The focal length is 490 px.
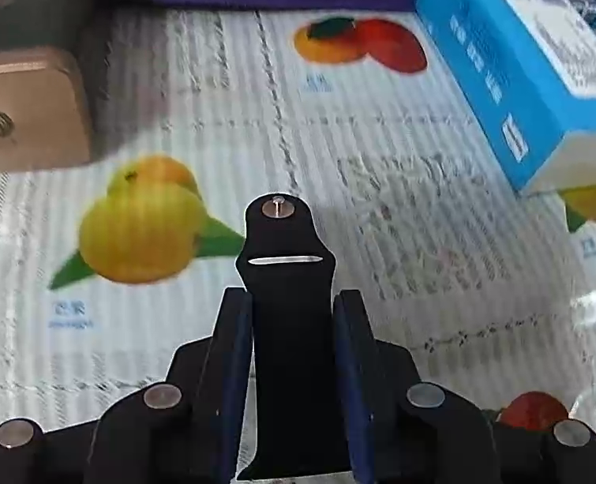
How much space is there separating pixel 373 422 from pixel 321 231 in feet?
0.452

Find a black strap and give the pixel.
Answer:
(285, 264)

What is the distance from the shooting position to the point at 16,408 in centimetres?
15.1

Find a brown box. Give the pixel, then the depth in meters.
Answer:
(8, 75), 0.150 meters

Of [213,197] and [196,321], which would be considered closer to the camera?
[196,321]

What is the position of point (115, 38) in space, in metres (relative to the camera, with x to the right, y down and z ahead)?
(-0.104, -0.113, 0.244)

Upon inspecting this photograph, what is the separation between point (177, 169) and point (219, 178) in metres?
0.020

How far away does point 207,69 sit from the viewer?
9.60 inches

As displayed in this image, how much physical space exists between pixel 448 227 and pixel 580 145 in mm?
77

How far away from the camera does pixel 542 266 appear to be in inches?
8.54

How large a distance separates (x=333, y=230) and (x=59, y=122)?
0.124 metres

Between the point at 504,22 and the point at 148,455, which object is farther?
the point at 504,22

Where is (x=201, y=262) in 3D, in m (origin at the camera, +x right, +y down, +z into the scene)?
(-0.038, 0.009, 0.192)

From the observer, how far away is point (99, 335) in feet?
0.558

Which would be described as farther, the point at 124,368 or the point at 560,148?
the point at 560,148

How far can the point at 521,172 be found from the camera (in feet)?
0.745

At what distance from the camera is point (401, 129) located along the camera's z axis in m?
0.246

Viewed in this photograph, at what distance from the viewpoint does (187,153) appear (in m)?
0.217

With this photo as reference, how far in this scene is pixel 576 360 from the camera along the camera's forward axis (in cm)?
19.7
